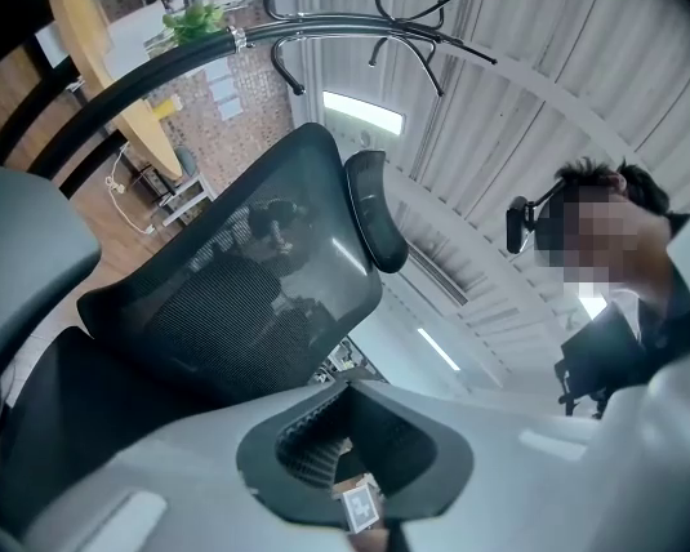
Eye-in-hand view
Is point x=467, y=333 in excess of 2 metres from the lens? Yes or no?
yes
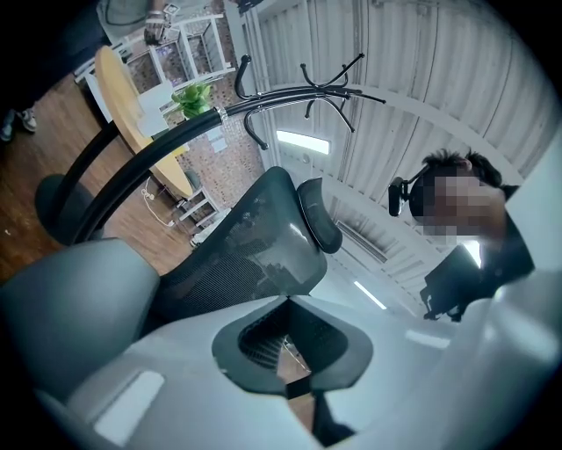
Is point x=391, y=131 in excess of 0.9 metres from the lens? Yes or no?
yes
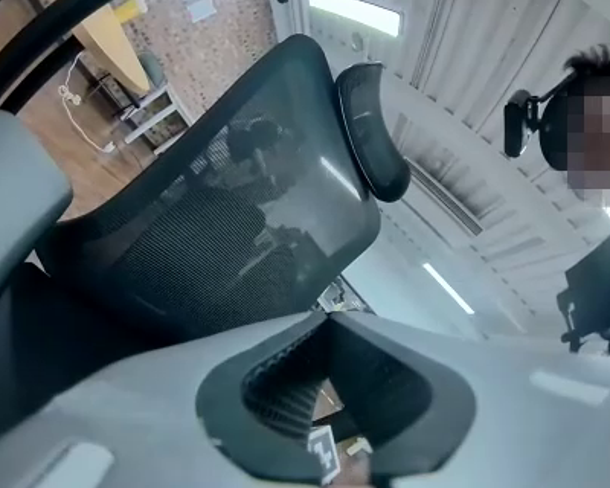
Is point x=473, y=60 in excess of 0.7 metres from the lens? Yes or no?
yes
